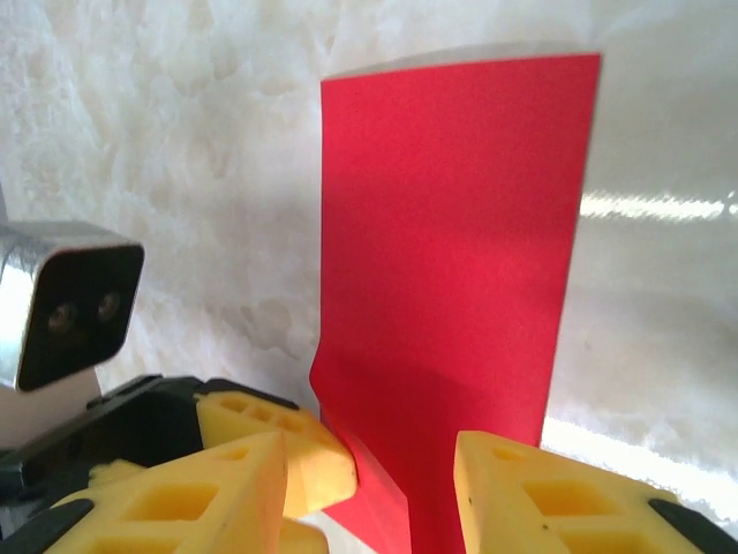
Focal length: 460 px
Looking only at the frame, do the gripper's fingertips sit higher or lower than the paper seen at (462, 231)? The gripper's fingertips are lower in the frame.
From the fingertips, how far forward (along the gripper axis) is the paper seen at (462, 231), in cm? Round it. Looks like 6 centimetres.
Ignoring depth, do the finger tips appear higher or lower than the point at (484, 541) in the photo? The finger tips are higher in the photo.
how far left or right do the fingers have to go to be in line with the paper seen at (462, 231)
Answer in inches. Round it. Close to 1 inch right.
